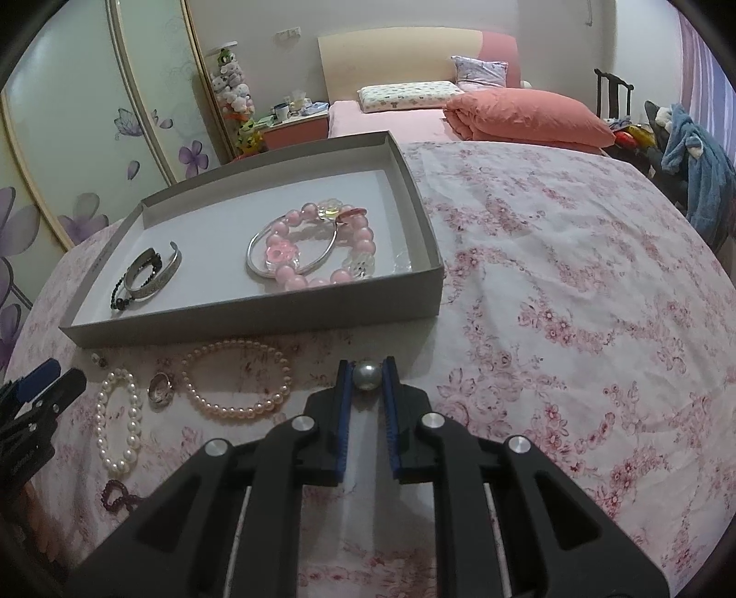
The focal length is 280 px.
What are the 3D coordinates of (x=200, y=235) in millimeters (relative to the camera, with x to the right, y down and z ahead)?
(-158, -61, 230)

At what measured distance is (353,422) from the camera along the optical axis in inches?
4.51

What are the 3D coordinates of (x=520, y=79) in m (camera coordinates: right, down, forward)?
(1.170, -1.687, 1.416)

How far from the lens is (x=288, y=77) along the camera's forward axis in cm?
149.7

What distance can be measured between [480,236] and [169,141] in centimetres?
175.1

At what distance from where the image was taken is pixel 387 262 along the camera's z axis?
171 millimetres

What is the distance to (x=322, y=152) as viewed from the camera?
257mm

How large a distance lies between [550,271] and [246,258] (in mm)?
207

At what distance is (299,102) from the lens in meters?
1.573

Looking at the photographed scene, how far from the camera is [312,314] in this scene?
0.433 ft

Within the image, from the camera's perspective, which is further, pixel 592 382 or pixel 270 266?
pixel 270 266

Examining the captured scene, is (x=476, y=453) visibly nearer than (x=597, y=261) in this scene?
Yes

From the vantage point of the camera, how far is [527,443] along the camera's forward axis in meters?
0.064

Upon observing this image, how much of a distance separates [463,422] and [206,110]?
2.312 m

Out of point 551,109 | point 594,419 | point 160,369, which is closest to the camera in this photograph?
point 594,419

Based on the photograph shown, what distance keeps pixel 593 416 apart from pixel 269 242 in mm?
217

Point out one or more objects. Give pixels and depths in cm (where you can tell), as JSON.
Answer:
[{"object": "dark red bead string", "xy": [117, 495]}, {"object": "grey pearl", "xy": [367, 376], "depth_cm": 11.8}]

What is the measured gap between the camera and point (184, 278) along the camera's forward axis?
0.635 feet
